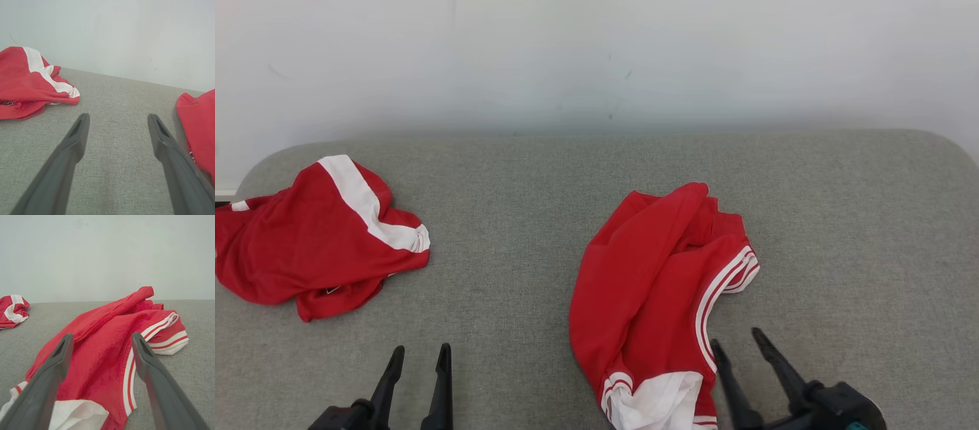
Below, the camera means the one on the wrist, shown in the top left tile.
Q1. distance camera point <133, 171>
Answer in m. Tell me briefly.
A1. The z-distance from the camera to point <133, 171> is 0.19 metres.

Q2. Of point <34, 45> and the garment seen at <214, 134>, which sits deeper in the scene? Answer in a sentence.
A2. Ranking point <34, 45> and the garment seen at <214, 134> by depth, the farther comes out as point <34, 45>.

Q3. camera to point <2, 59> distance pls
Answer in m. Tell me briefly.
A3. Point <2, 59> sits 0.31 metres from the camera.

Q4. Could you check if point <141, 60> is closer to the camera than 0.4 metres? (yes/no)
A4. No.

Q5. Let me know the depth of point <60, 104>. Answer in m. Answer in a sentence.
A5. From where the picture was taken, point <60, 104> is about 0.27 metres away.

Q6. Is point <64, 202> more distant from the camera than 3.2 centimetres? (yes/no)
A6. Yes.

